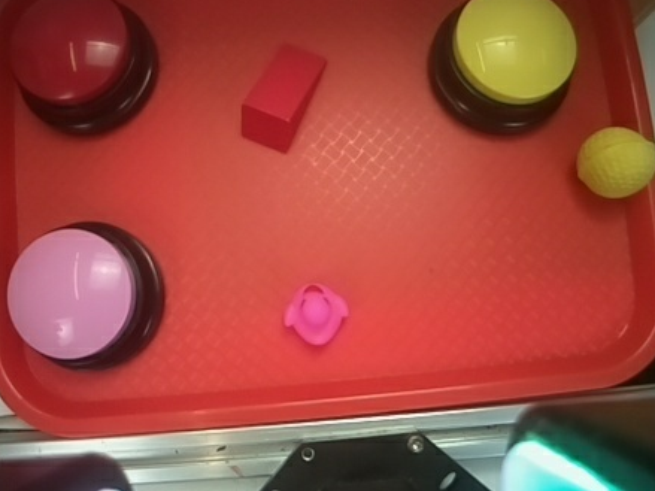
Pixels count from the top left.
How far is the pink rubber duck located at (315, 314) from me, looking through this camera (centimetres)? Approximately 26.6 cm.
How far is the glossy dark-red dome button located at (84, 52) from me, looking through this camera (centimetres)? Approximately 26.1 cm.
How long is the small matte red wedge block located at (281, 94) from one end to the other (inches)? Approximately 2.4 in.
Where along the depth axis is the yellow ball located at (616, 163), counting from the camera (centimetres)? Approximately 25.5 cm.
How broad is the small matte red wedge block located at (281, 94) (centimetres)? Approximately 3.0 cm.
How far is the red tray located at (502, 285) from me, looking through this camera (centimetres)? Approximately 28.8 cm.
